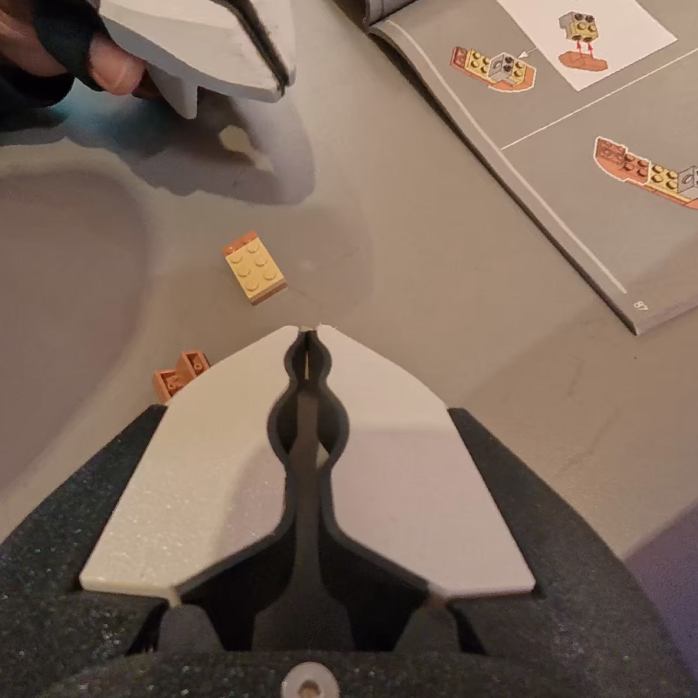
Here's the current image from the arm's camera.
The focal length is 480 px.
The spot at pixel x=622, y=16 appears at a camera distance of 208 mm.
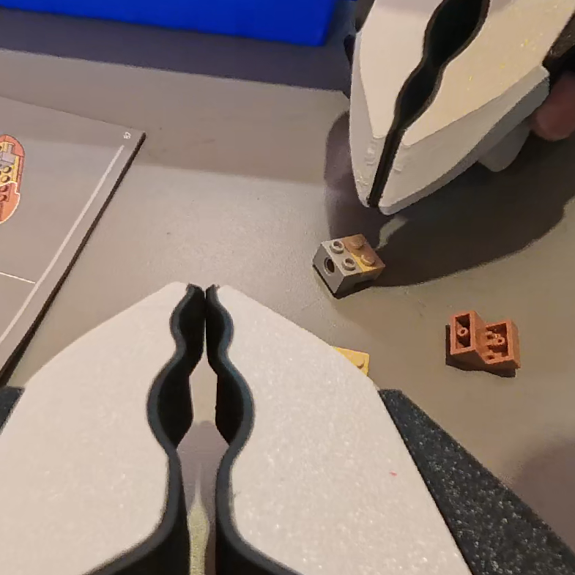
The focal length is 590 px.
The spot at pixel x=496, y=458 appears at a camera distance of 184 mm.
